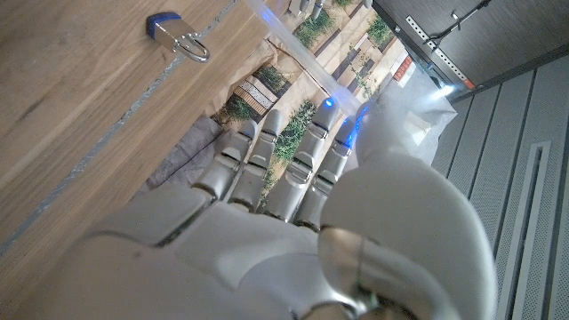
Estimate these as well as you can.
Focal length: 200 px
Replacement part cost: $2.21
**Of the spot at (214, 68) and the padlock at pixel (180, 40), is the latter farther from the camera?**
no

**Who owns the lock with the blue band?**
Can't tell from the photo.

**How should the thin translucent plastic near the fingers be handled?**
Grip it gently so that it doesn't tear or crumple.

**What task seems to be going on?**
Possibly handling a translucent plastic item.

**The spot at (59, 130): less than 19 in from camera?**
yes

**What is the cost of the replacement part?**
The replacement part costs $2.21.

